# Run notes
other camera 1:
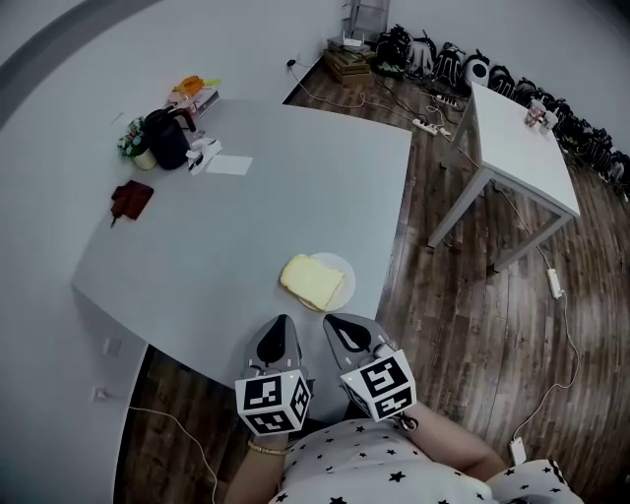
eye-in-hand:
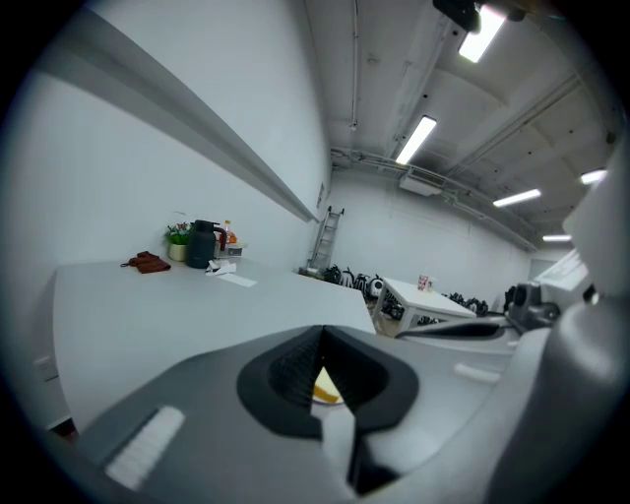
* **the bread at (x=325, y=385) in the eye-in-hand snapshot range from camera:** 20.1 cm.
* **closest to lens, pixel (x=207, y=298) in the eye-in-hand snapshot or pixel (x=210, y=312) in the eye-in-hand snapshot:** Pixel (x=210, y=312) in the eye-in-hand snapshot.
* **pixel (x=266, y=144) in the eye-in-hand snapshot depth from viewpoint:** 89.4 cm.
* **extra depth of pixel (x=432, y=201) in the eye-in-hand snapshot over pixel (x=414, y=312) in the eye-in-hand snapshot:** 252.7 cm.
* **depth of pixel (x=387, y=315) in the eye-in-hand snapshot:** 233.9 cm.
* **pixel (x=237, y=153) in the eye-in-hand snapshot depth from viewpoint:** 81.1 cm.
